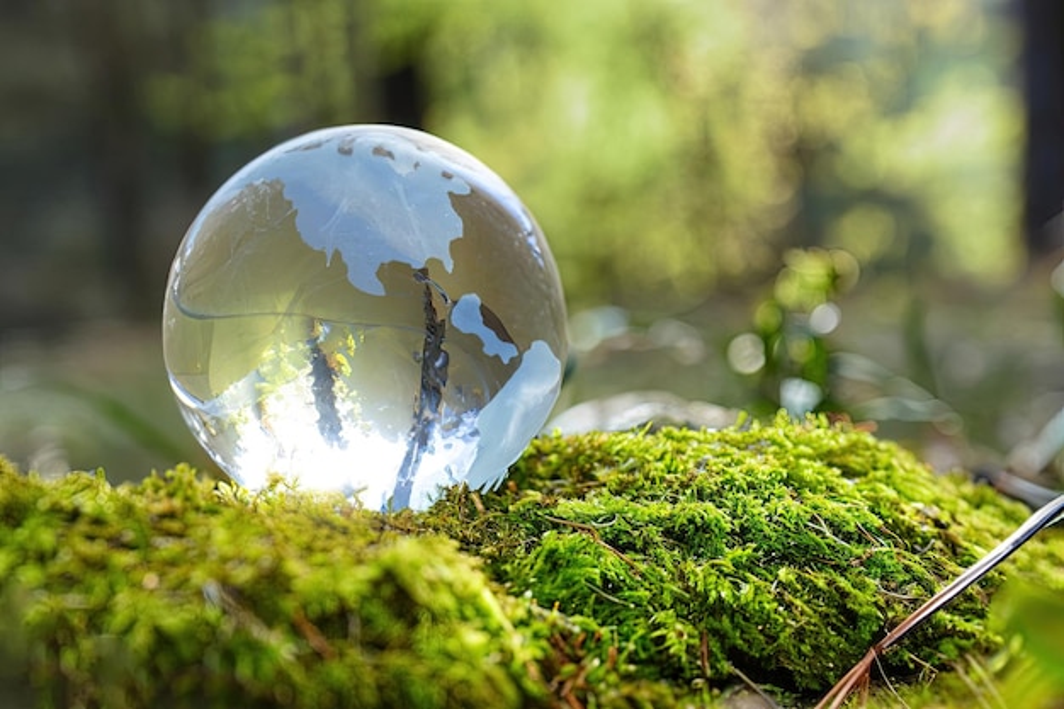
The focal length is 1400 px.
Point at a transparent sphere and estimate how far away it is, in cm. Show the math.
Pixel: (364, 320)
Edge pixels: (167, 300), (565, 337)
Size in the image = sqrt((565 - 167)^2 + (337 - 300)^2) = 400 px
Real size ≈ 6.0 cm
Depth = focal length * real size / size in the image = 1400 * 6.0 / 400 = 21.0 cm
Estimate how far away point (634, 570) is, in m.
0.197
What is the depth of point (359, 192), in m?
0.210
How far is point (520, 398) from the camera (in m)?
0.218
